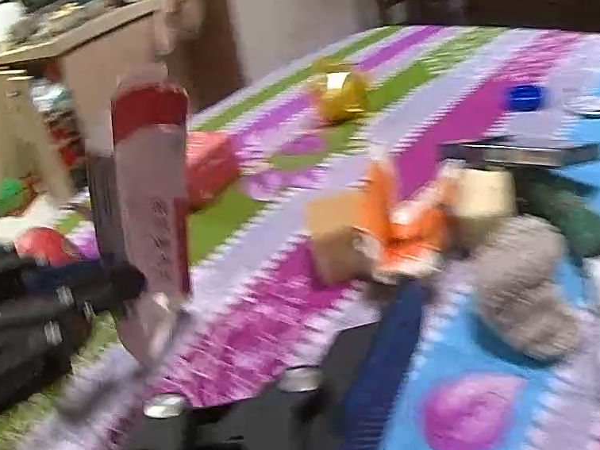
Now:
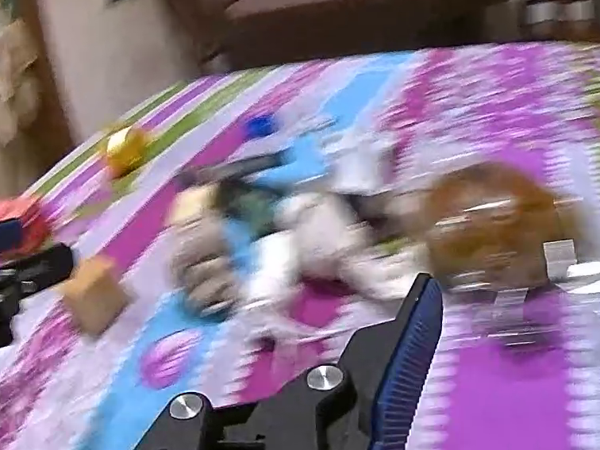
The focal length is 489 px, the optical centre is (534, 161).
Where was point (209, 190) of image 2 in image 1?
[501, 179]
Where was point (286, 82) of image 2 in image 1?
[530, 48]
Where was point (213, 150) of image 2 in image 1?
[464, 115]
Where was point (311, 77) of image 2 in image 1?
[560, 49]
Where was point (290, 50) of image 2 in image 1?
[493, 10]
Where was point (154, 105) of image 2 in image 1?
[359, 47]
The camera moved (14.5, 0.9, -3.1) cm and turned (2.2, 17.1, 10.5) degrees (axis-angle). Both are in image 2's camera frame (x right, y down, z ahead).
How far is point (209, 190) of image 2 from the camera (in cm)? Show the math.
Match in image 1: (501, 179)
Lens distortion: too large to triangulate
Estimated depth ≈ 31.4 cm
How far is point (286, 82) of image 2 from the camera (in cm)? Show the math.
Match in image 1: (530, 48)
Lens distortion: too large to triangulate
Estimated depth ≈ 63.0 cm
